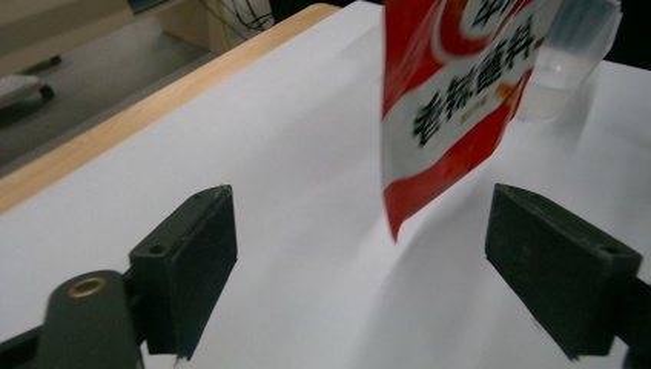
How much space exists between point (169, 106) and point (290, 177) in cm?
23.8

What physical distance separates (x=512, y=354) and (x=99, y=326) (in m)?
0.254

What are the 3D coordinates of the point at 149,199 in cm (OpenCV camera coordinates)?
(-17.4, 1.4, 32.7)

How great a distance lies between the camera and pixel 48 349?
0.156 ft

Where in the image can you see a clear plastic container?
(573,53)

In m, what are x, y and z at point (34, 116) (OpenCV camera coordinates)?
(-1.263, -0.297, 1.432)

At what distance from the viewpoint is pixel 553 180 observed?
1.052 ft

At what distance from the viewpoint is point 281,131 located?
1.262 feet

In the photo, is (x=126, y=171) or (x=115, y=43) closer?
(x=126, y=171)

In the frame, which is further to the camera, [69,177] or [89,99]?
[89,99]

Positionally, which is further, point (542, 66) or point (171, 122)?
point (542, 66)

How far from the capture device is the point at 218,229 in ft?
0.279

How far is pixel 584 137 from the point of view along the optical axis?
35.7 cm

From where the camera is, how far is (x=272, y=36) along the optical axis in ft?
1.905

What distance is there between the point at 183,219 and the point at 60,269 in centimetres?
28.8

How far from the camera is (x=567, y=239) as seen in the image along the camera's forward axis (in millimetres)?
70

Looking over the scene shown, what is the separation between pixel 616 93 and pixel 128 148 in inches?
23.10

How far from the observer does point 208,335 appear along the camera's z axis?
0.242 meters
